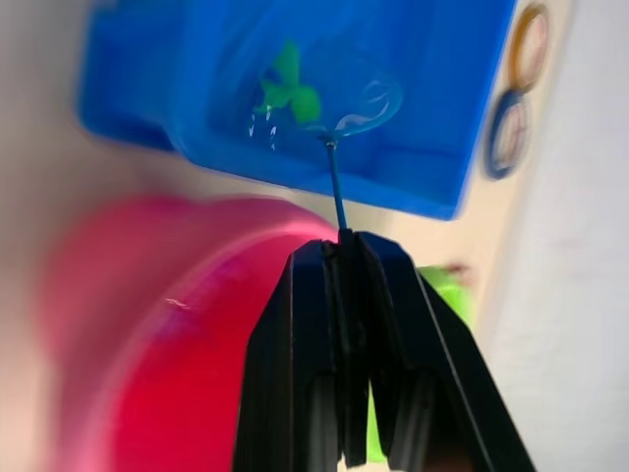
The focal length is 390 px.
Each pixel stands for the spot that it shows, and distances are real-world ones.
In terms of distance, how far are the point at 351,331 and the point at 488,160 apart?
1.370 ft

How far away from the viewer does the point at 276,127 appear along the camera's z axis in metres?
0.184

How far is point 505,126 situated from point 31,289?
0.457 m

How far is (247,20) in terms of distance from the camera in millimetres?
176

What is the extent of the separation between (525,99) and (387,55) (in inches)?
11.72

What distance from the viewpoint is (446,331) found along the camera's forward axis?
0.203 ft

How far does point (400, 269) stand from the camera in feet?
0.230

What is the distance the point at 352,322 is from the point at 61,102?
0.435 feet

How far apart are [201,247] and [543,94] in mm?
543

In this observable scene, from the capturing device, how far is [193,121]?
0.113 meters

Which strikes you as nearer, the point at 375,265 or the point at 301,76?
the point at 375,265

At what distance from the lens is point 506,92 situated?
41.6cm

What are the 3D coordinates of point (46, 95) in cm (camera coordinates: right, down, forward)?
(-9.3, -4.7, 13.1)

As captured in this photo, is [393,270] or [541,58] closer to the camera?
[393,270]

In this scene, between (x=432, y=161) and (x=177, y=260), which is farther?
(x=432, y=161)

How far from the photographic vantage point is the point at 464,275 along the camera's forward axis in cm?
46.3

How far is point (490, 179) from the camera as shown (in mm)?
444

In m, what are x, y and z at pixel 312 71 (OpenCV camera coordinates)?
(-0.001, -0.080, 0.190)

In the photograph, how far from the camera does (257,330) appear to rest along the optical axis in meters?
0.065

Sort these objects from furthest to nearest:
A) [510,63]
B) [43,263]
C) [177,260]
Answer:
1. [510,63]
2. [43,263]
3. [177,260]

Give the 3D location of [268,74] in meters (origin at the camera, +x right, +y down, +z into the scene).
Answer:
(-0.022, -0.078, 0.187)

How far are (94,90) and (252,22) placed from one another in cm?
7.9

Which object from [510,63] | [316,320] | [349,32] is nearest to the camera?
[316,320]
